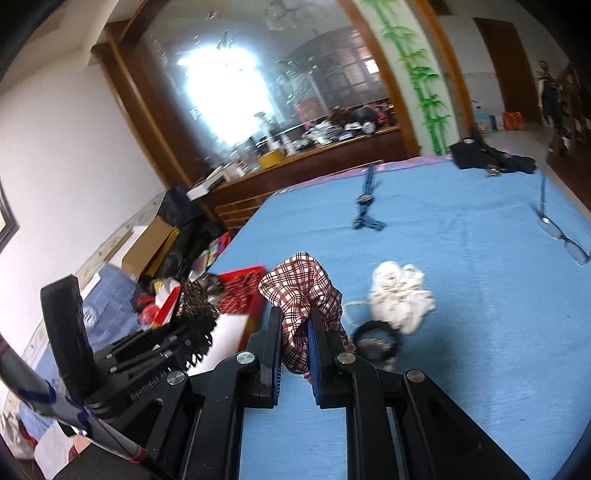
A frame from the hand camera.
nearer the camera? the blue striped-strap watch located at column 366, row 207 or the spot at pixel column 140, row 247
The blue striped-strap watch located at column 366, row 207.
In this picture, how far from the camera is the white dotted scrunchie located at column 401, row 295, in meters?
0.235 meters.
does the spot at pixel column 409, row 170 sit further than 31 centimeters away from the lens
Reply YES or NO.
YES.
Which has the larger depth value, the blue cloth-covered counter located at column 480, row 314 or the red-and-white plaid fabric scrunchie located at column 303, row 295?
The blue cloth-covered counter.
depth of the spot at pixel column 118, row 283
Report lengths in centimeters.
105.2 centimeters.
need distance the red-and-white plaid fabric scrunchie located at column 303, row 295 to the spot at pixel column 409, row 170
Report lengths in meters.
0.582 meters.
